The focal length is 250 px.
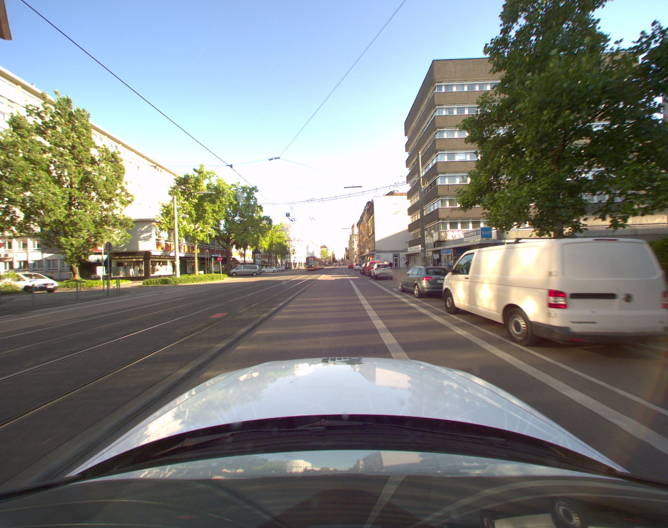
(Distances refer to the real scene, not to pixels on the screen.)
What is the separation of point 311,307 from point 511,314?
19.2 feet

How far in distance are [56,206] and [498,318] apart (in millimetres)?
37239

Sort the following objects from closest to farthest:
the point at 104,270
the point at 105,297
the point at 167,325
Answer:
the point at 167,325, the point at 105,297, the point at 104,270

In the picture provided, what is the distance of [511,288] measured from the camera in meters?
4.81

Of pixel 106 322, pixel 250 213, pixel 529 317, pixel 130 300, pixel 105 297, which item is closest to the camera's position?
pixel 529 317

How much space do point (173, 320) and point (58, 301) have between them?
1257 centimetres

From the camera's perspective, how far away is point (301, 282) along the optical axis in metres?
21.6

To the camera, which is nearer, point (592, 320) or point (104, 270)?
point (592, 320)

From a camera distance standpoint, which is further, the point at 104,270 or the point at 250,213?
the point at 250,213

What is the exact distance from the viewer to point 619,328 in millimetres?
3830

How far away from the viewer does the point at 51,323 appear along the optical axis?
698 cm

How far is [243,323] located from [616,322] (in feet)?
22.8

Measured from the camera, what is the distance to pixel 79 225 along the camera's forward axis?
1029 inches

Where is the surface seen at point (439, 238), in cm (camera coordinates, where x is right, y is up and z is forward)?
(1321, 306, 3272)

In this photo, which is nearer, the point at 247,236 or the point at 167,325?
the point at 167,325

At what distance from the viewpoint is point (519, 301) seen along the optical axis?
4.59 meters

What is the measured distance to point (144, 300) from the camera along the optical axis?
12.4 metres

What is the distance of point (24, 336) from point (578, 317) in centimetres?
1091

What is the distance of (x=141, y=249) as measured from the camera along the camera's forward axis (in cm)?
3222

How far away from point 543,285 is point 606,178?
896cm

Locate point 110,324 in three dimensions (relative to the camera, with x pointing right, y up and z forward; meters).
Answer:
(-6.06, -1.61, 6.62)

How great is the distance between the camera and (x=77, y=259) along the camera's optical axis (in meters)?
28.5

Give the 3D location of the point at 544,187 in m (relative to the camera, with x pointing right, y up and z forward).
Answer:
(7.46, 2.70, 9.06)
